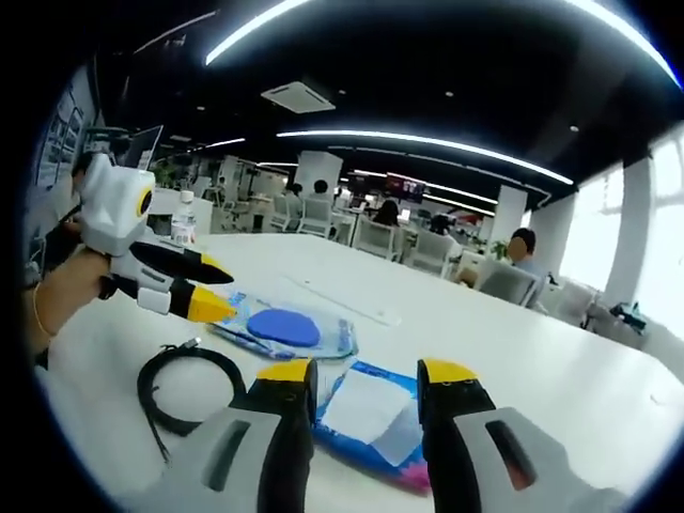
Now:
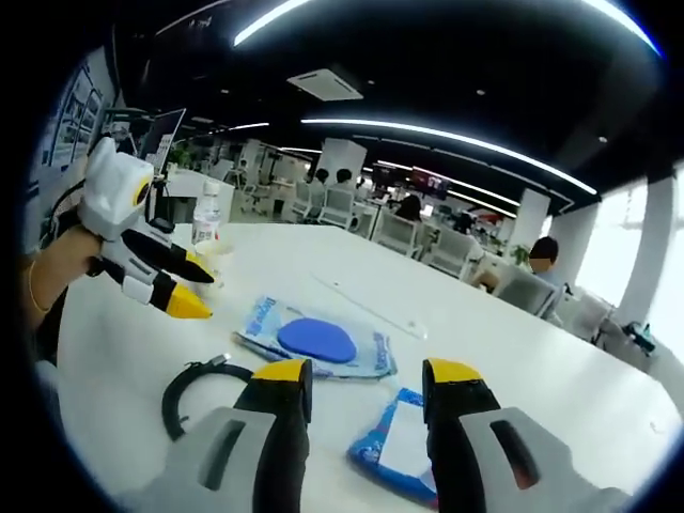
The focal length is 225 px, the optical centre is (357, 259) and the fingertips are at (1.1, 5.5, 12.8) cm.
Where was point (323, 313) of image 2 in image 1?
[290, 305]
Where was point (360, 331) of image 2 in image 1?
[325, 319]
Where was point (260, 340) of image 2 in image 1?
[230, 327]
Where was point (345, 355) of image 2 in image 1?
[310, 339]
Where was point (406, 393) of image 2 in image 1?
[361, 365]
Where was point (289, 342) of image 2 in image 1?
[257, 329]
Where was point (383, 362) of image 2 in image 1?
[346, 344]
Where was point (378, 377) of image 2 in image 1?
[341, 358]
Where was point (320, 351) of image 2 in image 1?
[286, 336]
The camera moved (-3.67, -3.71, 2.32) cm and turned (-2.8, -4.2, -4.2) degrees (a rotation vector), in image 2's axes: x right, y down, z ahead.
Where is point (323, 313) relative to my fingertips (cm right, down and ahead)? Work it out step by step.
In image 1: (290, 305)
Lens distortion: small
With the camera's turn undone = (290, 305) rotated by (2.8, 4.2, 4.2) degrees = (305, 289)
Shift in y = 289 - 313 = -24 px
Pixels from centre = 289 - 259 = 30 px
Depth = (focal length * move down - pixels from centre * move ahead) / shift = (225 * (-3.71) - 30 * 2.32) / (-24) = (-834.75 - 69.6) / (-24) = -904.35 / (-24) = 37.7 cm
Right of the camera: about -5.8 cm
Down from the camera: about 9.4 cm
From the fingertips = (right, down, depth) - fingertips = (-5.8, 9.4, 37.7) - (1.1, 5.5, 12.8) = (-6.9, 3.9, 24.9) cm
Would closing now pinch that exact spot? no
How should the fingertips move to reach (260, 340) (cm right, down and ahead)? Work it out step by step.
In image 1: (230, 327)
Lens distortion: large, but it mostly cancels out here
With the camera's turn undone = (230, 327) rotated by (2.8, 4.2, 4.2) degrees = (248, 304)
Shift in y = 304 - 340 = -36 px
Pixels from centre = 304 - 259 = 45 px
Depth = (focal length * move down - pixels from centre * move ahead) / shift = (225 * (-3.71) - 45 * 2.32) / (-36) = (-834.75 - 104.4) / (-36) = -939.15 / (-36) = 26.1 cm
Right of the camera: about -12.7 cm
Down from the camera: about 10.6 cm
From the fingertips = (right, down, depth) - fingertips = (-12.7, 10.6, 26.1) - (1.1, 5.5, 12.8) = (-13.8, 5.1, 13.3) cm
Would closing now pinch that exact spot? no
